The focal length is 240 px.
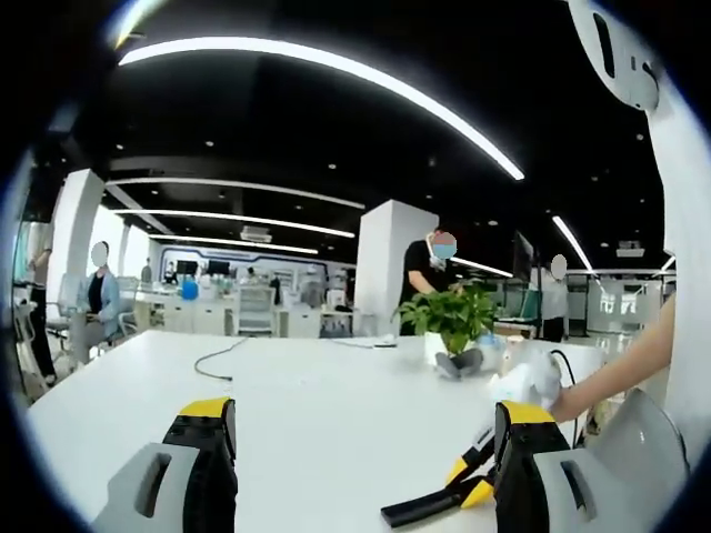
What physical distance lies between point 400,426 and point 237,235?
5.22 m

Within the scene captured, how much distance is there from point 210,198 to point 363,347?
12.683ft

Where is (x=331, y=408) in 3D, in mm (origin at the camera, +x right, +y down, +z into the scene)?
(-80, 260, 458)

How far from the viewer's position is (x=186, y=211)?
11.329 ft

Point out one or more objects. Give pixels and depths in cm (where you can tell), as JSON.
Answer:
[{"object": "loose cable", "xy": [201, 369]}, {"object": "potted green plant", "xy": [450, 317], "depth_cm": 75.5}, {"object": "table", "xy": [322, 400], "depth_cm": 49.3}]

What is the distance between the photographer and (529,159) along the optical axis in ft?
5.83

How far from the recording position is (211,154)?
2.05m

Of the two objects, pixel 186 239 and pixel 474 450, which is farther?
pixel 186 239

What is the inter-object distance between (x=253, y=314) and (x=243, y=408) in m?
2.10

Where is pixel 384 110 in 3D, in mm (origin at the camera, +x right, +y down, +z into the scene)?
(144, -1554, 1628)

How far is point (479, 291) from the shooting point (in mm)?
808

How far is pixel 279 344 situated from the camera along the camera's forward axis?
95.7 cm

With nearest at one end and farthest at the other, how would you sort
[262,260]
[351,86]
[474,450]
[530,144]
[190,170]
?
[474,450]
[351,86]
[530,144]
[190,170]
[262,260]

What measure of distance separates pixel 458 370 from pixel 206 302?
9.029 feet

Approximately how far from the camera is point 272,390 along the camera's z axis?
50.1cm

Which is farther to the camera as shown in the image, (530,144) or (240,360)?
(530,144)

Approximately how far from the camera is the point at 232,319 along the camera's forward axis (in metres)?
2.22

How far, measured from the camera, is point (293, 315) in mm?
2612
